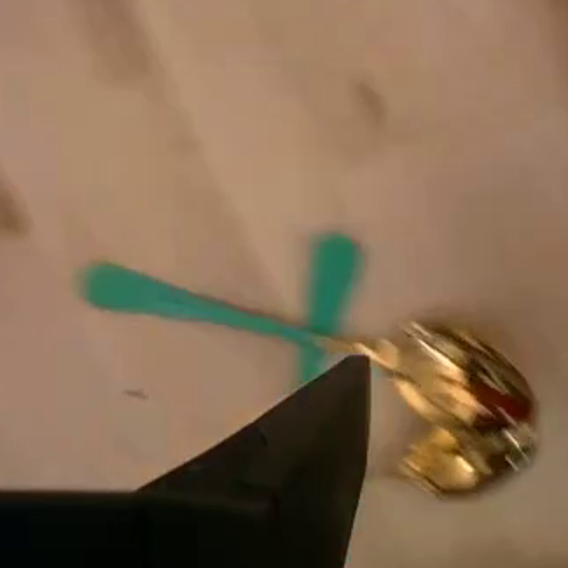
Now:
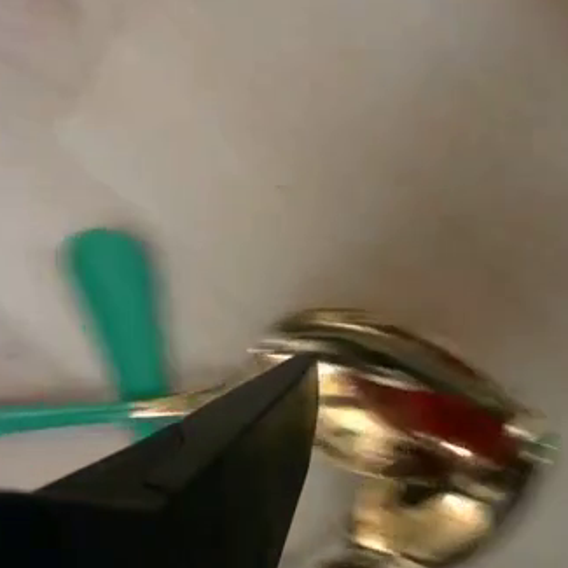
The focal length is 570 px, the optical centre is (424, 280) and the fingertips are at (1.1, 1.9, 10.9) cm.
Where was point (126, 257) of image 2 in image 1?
[346, 254]
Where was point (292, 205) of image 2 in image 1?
[442, 253]
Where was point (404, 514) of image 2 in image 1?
[438, 456]
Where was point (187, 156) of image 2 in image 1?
[403, 213]
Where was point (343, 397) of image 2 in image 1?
[455, 379]
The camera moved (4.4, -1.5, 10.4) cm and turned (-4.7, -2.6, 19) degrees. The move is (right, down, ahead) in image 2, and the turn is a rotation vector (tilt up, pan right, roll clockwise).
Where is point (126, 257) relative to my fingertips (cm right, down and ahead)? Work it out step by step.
Same point in image 1: (346, 254)
Lens distortion: small
Corrected for the turn = (346, 254) rotated by (4.7, 2.6, -19) degrees = (360, 231)
Parallax in x = 360 - 126 = 234 px
Pixels from centre = 360 - 424 = -64 px
Depth = (focal length · move right - pixels from centre · move ahead) / parallax = (570 · 4.4 - (-64) · 10.4) / 234 = (2508 - (-665.6)) / 234 = 3173.6 / 234 = 13.6 cm
Right of the camera = (x - centre x) · depth / focal length = (126 - 424) · 13.6 / 570 = -7.1 cm
Down from the camera = (y - centre y) · depth / focal length = (257 - 280) · 13.6 / 570 = -0.5 cm
Offset = (right, down, depth) - fingertips = (-7.1, -0.5, 13.6) - (1.1, 1.9, 10.9) = (-8.2, -2.4, 2.7) cm
Between the fingers? no
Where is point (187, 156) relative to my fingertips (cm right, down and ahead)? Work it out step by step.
Same point in image 1: (403, 213)
Lens distortion: small
Corrected for the turn = (403, 213) rotated by (4.7, 2.6, -19) degrees = (400, 172)
Parallax in x = 400 - 187 = 213 px
Pixels from centre = 400 - 424 = -24 px
Depth = (focal length · move right - pixels from centre · move ahead) / parallax = (570 · 4.4 - (-24) · 10.4) / 213 = (2508 - (-249.6)) / 213 = 2757.6 / 213 = 12.9 cm
Right of the camera = (x - centre x) · depth / focal length = (187 - 424) · 12.9 / 570 = -5.4 cm
Down from the camera = (y - centre y) · depth / focal length = (156 - 280) · 12.9 / 570 = -2.8 cm
Offset = (right, down, depth) - fingertips = (-5.4, -2.8, 12.9) - (1.1, 1.9, 10.9) = (-6.5, -4.7, 2.0) cm
Between the fingers? no
